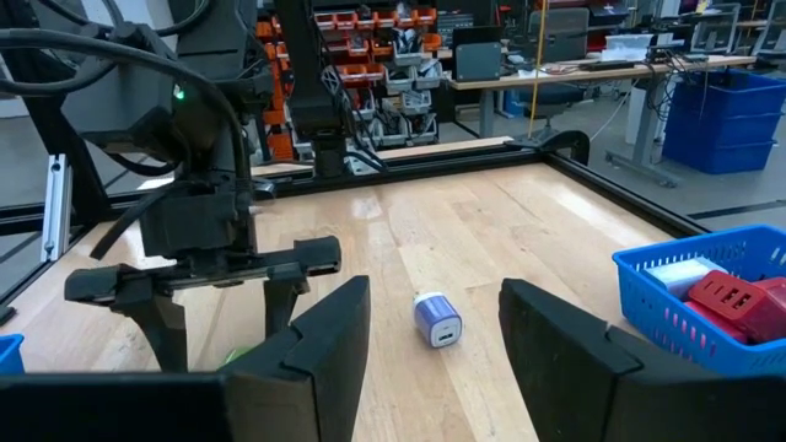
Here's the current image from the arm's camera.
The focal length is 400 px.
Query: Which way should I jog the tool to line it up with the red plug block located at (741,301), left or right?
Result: right
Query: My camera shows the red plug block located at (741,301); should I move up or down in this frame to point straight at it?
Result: down
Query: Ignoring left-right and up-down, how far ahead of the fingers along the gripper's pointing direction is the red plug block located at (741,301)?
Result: 12.7 centimetres
